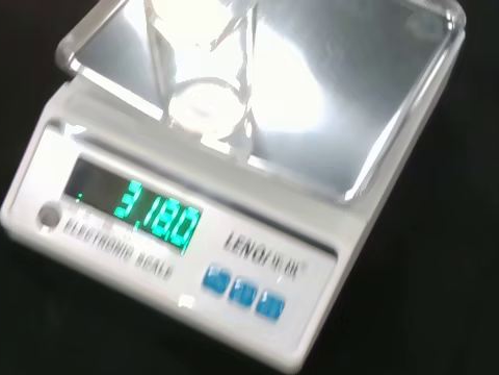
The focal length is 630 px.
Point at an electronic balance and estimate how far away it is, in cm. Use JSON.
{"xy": [232, 178], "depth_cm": 33.8}
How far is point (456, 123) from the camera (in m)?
0.44
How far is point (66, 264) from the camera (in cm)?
35.6
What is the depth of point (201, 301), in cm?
34.0
